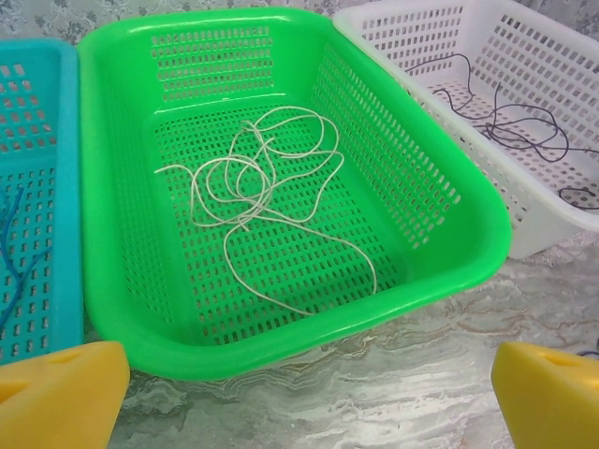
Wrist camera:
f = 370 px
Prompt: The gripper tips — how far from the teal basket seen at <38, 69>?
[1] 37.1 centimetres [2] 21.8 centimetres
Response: [1]

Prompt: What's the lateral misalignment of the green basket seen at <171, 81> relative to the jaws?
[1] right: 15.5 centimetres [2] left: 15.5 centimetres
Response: [2]

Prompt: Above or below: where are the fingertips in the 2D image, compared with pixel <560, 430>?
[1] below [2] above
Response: [2]

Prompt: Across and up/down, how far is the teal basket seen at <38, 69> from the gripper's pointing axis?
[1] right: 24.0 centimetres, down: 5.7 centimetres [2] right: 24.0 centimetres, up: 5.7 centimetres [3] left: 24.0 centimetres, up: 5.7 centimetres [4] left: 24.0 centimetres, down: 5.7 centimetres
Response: [3]

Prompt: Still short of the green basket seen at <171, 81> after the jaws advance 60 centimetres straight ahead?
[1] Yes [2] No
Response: [2]

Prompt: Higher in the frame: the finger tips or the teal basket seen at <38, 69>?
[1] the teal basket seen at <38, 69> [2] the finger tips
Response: [1]

